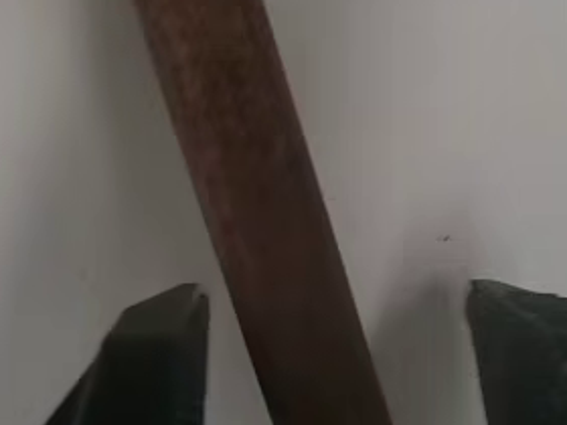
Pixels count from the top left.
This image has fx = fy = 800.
Need depth of point (367,405) from the camera. Use a full sentence.
Relative to the camera, point (367,405) sits at a depth of 3.4 inches.
Give the depth of point (385,205) relative to the camera. Use a full sentence.
The estimated depth of point (385,205) from the camera is 4.5 inches.
Please tell me whether point (393,88) or point (239,260) is farther from the camera. Use a full sentence.
As for point (393,88) and point (239,260), the farther away is point (393,88).
